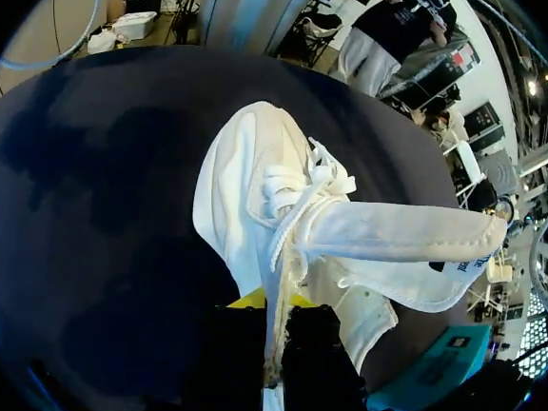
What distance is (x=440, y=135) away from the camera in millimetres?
2550

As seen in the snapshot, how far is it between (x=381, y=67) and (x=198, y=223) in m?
1.358

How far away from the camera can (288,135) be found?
0.422 ft

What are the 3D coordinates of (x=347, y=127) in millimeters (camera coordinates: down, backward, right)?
(-143, -333, 135)

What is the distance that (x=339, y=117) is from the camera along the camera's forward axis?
335 mm

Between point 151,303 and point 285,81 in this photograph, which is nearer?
point 151,303

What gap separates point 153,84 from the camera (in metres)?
0.222

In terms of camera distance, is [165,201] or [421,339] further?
[421,339]

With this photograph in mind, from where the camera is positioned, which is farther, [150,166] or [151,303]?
[150,166]

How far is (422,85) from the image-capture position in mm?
1717

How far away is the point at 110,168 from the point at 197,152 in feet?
0.358

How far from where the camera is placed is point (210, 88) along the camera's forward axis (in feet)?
0.831

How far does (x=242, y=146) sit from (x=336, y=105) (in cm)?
30.8

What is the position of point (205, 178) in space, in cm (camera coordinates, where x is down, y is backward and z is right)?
(-1.9, -13.5, -4.8)

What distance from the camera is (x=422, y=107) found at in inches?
88.35

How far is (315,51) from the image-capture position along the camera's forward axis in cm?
166.4

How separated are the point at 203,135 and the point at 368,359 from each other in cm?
39.1

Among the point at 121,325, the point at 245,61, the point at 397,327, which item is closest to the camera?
the point at 121,325

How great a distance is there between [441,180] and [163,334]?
75.9cm

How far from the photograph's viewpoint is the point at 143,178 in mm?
185

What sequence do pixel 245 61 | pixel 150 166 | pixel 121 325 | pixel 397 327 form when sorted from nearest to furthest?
pixel 121 325 < pixel 150 166 < pixel 397 327 < pixel 245 61

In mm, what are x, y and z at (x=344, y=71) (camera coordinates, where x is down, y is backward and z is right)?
(-912, -1089, 480)

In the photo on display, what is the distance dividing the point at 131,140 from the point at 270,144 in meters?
0.188
